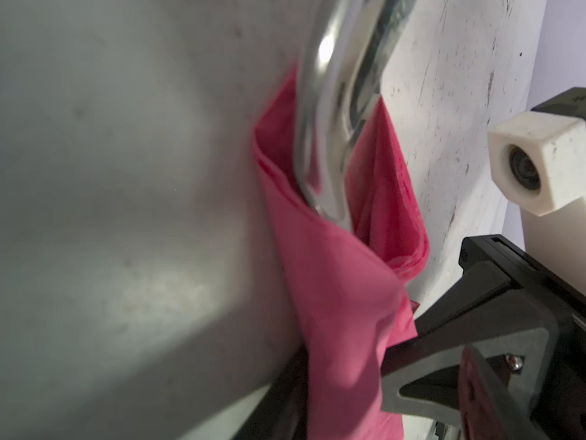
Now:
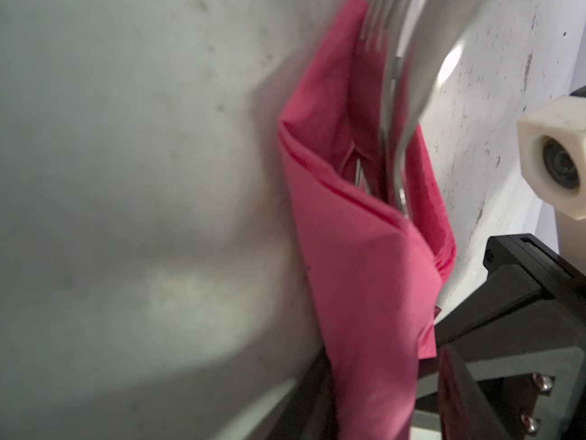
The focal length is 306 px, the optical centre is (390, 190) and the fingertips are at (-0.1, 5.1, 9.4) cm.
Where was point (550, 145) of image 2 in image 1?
[515, 152]
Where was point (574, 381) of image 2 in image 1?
[541, 359]
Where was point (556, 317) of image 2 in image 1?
[524, 303]
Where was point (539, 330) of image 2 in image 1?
[510, 315]
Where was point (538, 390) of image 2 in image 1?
[511, 369]
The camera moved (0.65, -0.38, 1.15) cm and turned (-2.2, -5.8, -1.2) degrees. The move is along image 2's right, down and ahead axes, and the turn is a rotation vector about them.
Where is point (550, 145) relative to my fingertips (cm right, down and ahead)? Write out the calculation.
In image 1: (515, 152)
Lens distortion: small
Without the rotation = (515, 152) rotated by (2.2, 5.8, 1.2) degrees = (555, 141)
Shift in x = 555 - 550 = 5 px, too small to triangulate
Depth ~ 10.2 cm
Right of the camera = (x - centre x) * depth / focal length = (550 - 390) * 10.2 / 306 = 5.3 cm
Down from the camera = (y - centre y) * depth / focal length = (145 - 190) * 10.2 / 306 = -1.5 cm
From the fingertips = (right, down, depth) - fingertips = (5.3, -1.5, 10.2) - (-0.1, 5.1, 9.4) = (5.4, -6.6, 0.8) cm
Would the fingertips close on that exact spot? no
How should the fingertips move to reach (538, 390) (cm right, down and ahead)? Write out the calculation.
In image 1: (511, 369)
Lens distortion: small
Without the rotation = (511, 369) rotated by (2.2, 5.8, 1.2) degrees = (541, 364)
Shift in y = 364 - 390 = -26 px
Pixels from centre = 364 - 190 = 174 px
Depth = (focal length * move down - pixels from centre * move ahead) / shift = (306 * (-0.38) - 174 * 1.15) / (-26) = (-116.28 - 200.1) / (-26) = -316.38 / (-26) = 12.2 cm
Right of the camera ~ 5.9 cm
Down from the camera ~ 7.5 cm
From the fingertips = (right, down, depth) - fingertips = (5.9, 7.5, 12.2) - (-0.1, 5.1, 9.4) = (6.0, 2.4, 2.8) cm
Would the fingertips close on that exact spot? no
